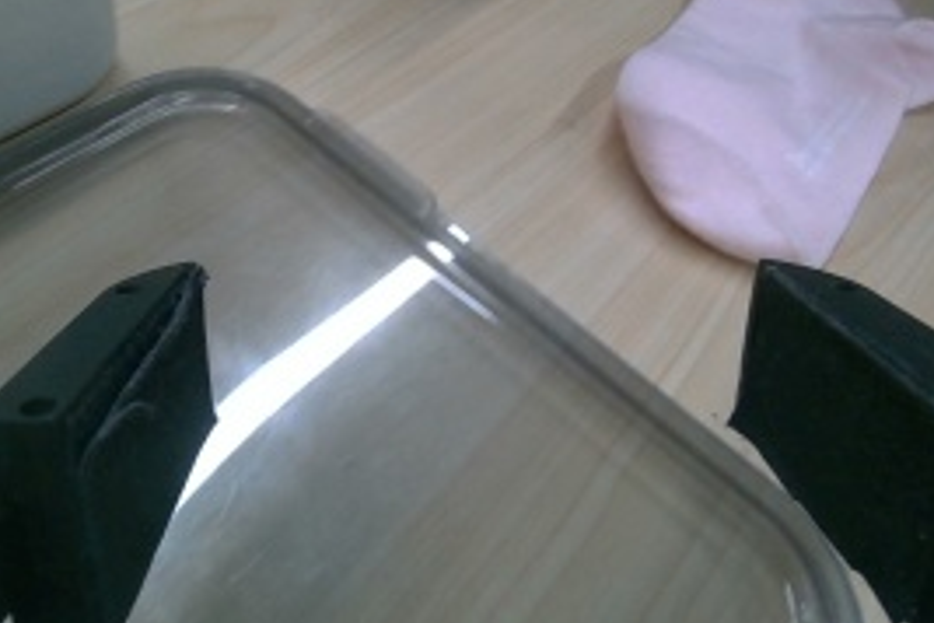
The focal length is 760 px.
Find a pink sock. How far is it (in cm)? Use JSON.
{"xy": [781, 103], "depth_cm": 24.4}
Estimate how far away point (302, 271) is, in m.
0.177
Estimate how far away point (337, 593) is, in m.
0.138
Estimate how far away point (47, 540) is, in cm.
6.7
